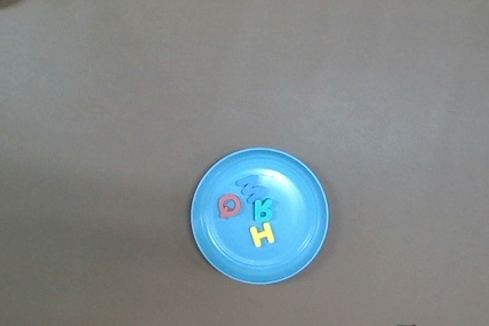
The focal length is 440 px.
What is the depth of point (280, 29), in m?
0.650
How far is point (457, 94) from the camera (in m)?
0.665
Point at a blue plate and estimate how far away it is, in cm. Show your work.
Position in the image: (299, 228)
Edges: (190, 216), (328, 216)
Span in the image = 328 - 190 = 138 px
Actual span ~ 19.9 cm
Depth = focal length * actual span / span in the image = 440 * 19.9 / 138 = 63.4 cm
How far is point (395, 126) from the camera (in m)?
0.663
